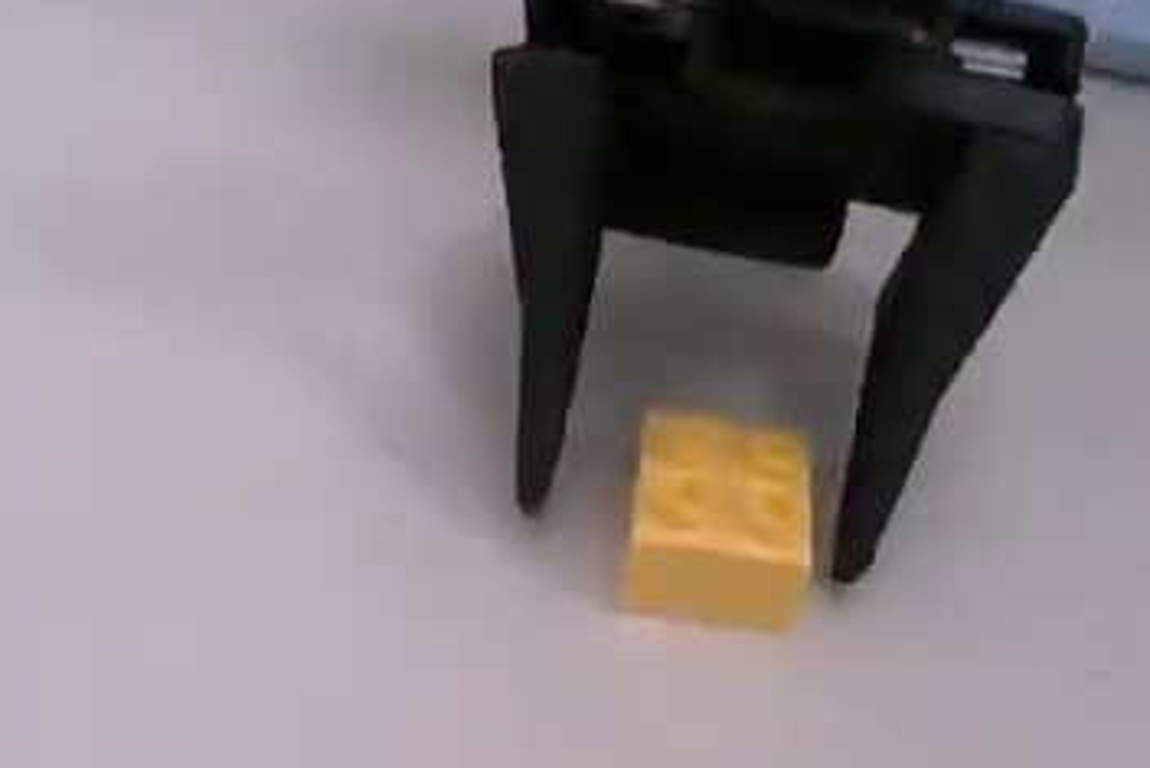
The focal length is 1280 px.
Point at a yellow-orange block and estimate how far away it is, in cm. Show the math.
Position in the image: (717, 534)
Endpoints: (710, 622), (738, 425)
Span in pixels = sqrt((738 - 710)^2 + (622 - 425)^2) = 199 px
Physical span: about 3.8 cm
Depth = focal length * physical span / span in pixels = 1280 * 3.8 / 199 = 24.4 cm
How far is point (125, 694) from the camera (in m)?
0.21
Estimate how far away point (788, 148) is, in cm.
23.6
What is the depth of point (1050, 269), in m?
0.33
